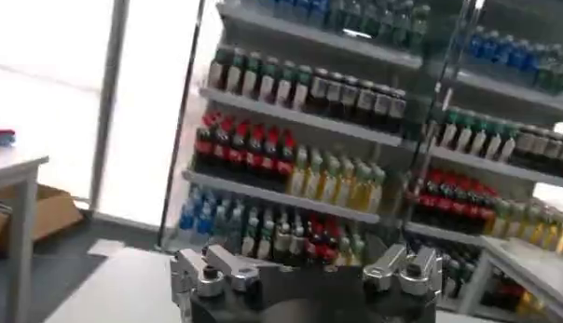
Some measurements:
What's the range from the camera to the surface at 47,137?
190.3 cm
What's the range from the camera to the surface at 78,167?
194.2 cm
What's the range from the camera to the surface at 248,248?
136.3 cm
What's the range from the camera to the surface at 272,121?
158.9 cm
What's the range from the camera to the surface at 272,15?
129.4 cm
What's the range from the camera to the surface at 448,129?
135.2 cm
